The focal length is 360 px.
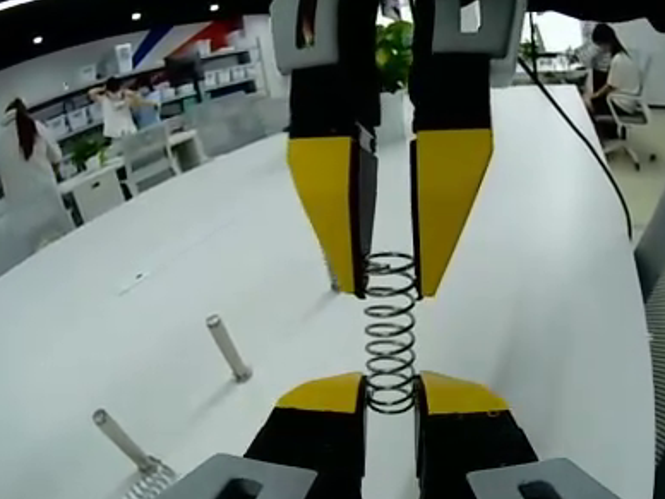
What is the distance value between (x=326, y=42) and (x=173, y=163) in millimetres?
3213

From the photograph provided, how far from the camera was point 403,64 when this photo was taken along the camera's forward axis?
2.505 feet

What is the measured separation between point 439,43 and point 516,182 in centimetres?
45.9

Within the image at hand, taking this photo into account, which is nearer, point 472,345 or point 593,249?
point 472,345

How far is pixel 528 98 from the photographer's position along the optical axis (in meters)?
1.145

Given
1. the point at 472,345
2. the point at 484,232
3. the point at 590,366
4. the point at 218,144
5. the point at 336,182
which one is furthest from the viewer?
the point at 218,144

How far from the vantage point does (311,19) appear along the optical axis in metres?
0.101

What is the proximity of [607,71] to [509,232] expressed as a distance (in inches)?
132.31

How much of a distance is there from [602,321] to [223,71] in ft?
21.566

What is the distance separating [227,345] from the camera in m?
0.252

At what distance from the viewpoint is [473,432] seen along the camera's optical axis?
7.1 centimetres

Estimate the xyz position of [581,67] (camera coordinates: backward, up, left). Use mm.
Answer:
(-2630, 1782, -2430)

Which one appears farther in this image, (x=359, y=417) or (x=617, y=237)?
(x=617, y=237)

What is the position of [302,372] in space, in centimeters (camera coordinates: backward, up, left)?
(-26.1, -9.2, 2.5)

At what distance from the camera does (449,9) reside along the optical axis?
0.084 metres

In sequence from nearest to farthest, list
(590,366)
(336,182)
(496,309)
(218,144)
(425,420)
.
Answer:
(425,420)
(336,182)
(590,366)
(496,309)
(218,144)

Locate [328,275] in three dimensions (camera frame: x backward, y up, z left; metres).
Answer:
(-0.378, -0.027, 0.005)

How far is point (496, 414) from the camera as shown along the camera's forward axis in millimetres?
76

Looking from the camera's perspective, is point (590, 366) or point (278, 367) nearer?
point (590, 366)

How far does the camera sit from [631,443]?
0.127 meters

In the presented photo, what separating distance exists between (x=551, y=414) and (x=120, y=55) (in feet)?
20.186

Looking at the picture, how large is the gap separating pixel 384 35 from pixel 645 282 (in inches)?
28.98

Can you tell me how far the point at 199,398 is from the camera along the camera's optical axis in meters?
0.256
